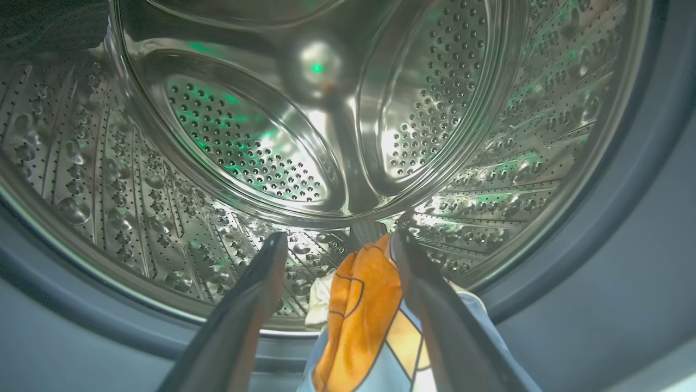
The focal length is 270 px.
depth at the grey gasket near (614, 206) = 12 cm
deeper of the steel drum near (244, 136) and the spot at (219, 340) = The steel drum near (244, 136)
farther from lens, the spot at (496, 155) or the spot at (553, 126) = The spot at (496, 155)
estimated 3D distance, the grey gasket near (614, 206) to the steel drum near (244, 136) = 43 cm
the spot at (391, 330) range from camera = 14 cm
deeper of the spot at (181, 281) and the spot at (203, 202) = The spot at (203, 202)
